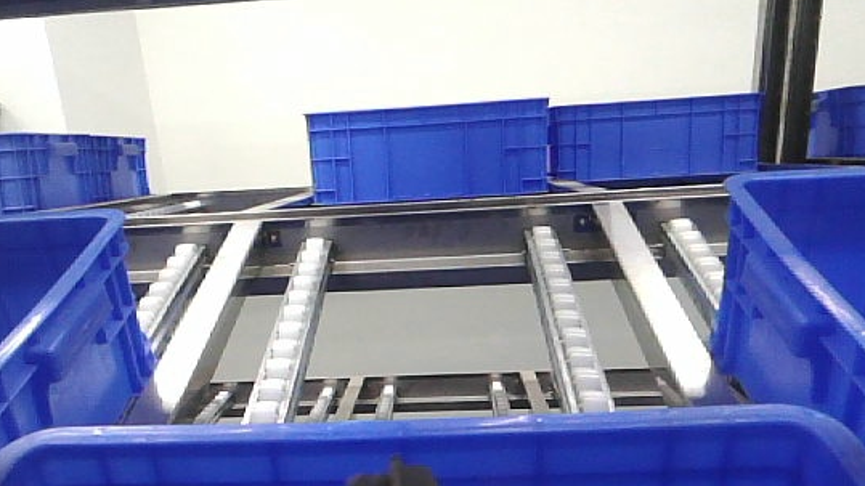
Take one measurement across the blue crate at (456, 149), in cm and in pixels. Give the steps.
Real span ≈ 39.1 cm
Edge pixels: (311, 161), (546, 145)
Span in the image = sqrt((546 - 311)^2 + (161 - 145)^2) = 236 px
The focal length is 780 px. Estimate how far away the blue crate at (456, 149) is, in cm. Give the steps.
Depth = focal length * real span / span in the image = 780 * 39.1 / 236 = 129.2 cm
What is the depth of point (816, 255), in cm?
66.9
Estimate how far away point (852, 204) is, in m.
0.65
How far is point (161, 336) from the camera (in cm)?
84.3
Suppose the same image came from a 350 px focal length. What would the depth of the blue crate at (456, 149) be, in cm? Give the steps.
Depth = focal length * real span / span in the image = 350 * 39.1 / 236 = 58.0 cm
